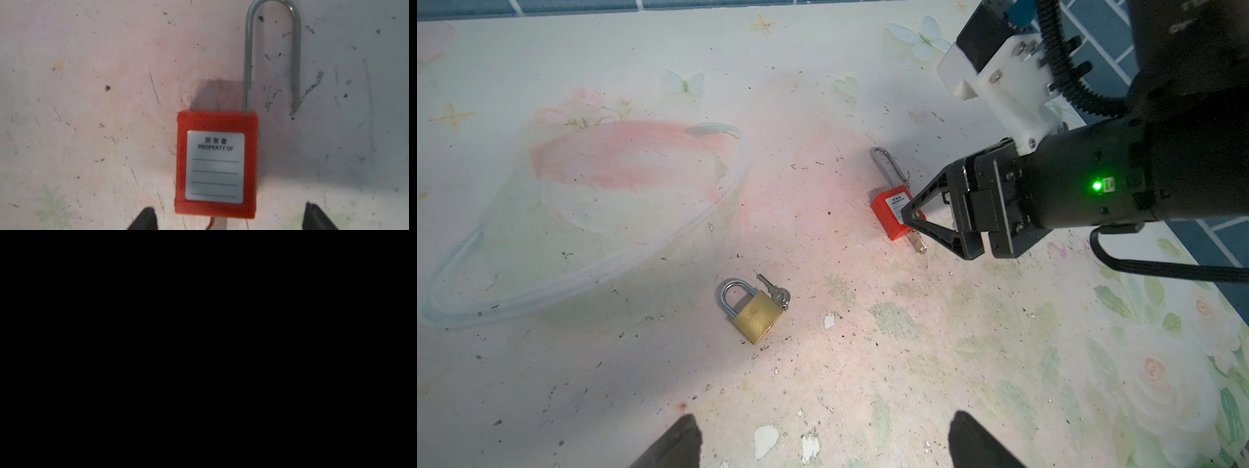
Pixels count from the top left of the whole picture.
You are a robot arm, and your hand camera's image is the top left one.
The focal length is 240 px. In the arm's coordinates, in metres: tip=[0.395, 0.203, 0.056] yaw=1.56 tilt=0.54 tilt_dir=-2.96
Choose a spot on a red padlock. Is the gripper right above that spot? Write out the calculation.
Red padlock: pixel (216, 164)
Where the gripper would land: (228, 199)
Gap right in the image ≈ -0.006 m
Gap up in the image ≈ 0.014 m
Image right, in the arm's axes = (cos(yaw), sin(yaw)) = (cos(1.56), sin(1.56)) = (0.011, 1.000)
Image up, in the arm's axes = (-sin(yaw), cos(yaw)) = (-1.000, 0.011)
Move = gap right × image right + gap up × image up = -0.006 × (0.011, 1.000) + 0.014 × (-1.000, 0.011) = (-0.014, -0.006) m
Target = tip + move = (0.395, 0.203) + (-0.014, -0.006) = (0.381, 0.197) m
Length of the move = √((-0.014)² + (-0.006)²) = 0.015 m
Lined up (within 0.02 m)? 0.015 < 0.02, so yes
